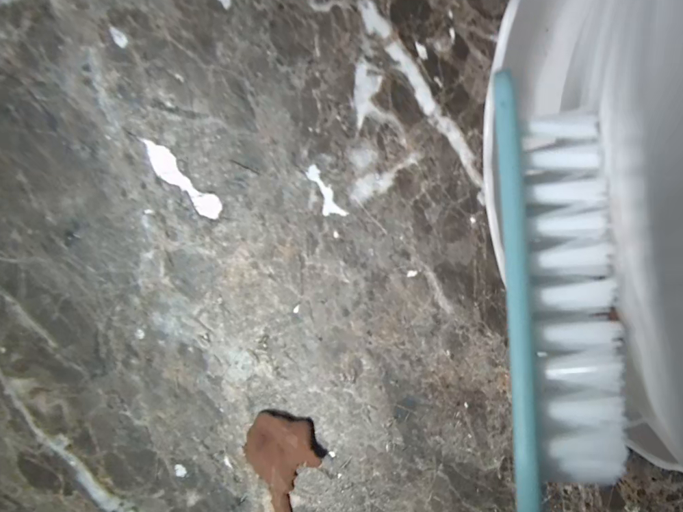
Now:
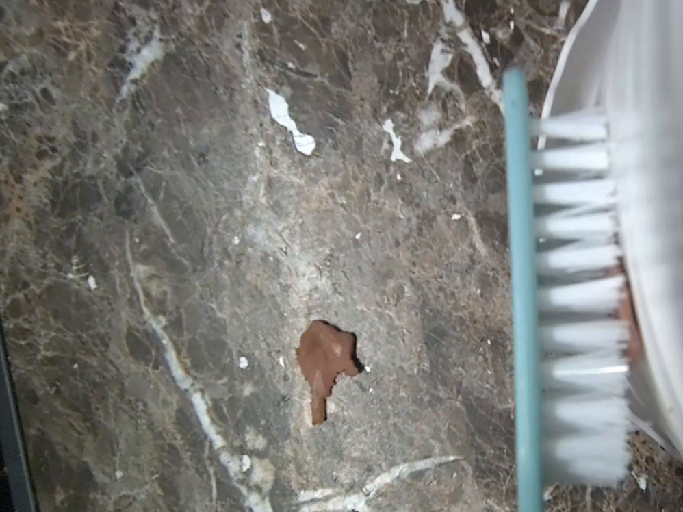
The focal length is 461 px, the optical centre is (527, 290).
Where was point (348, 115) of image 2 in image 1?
[259, 164]
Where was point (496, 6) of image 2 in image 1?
[430, 9]
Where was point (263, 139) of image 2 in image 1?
[150, 204]
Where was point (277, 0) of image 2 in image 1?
[131, 14]
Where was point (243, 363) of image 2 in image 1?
[180, 471]
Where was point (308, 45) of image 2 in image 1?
[188, 75]
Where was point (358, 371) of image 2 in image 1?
[321, 458]
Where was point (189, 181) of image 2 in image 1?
[59, 268]
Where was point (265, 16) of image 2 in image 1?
[119, 38]
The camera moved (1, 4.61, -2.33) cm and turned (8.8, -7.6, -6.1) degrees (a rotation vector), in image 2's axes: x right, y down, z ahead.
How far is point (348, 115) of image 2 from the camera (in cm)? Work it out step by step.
Same point in image 1: (259, 164)
Lens distortion: small, but non-square pixels can throw off triangulation
Depth by eye: about 19.5 cm
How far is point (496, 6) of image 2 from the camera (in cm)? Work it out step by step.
Same point in image 1: (430, 9)
Lens distortion: small, but non-square pixels can throw off triangulation
Depth by eye: about 19.4 cm
